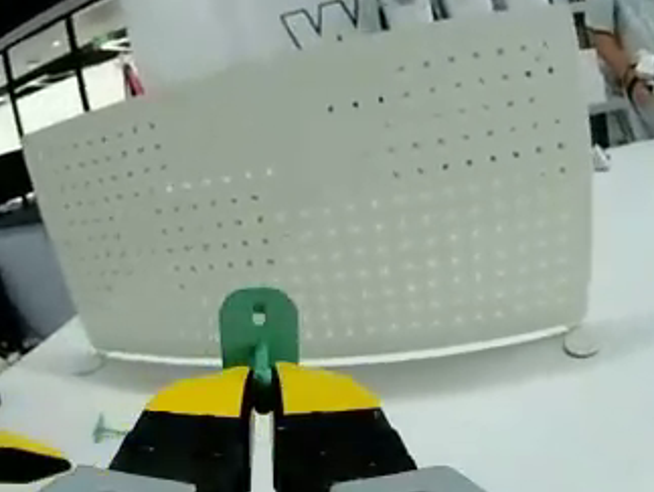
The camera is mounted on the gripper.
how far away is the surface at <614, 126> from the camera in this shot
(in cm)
Its depth is about 213.3 cm.
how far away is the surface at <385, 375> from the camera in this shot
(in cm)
Its depth is about 49.8 cm.
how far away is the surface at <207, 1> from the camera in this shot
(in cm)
Its depth is about 233.9 cm.
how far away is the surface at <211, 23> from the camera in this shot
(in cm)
Its depth is about 239.9 cm.
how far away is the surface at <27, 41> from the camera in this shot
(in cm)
Its depth is about 326.5 cm.
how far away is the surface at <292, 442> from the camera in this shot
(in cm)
Its depth is about 8.0 cm.
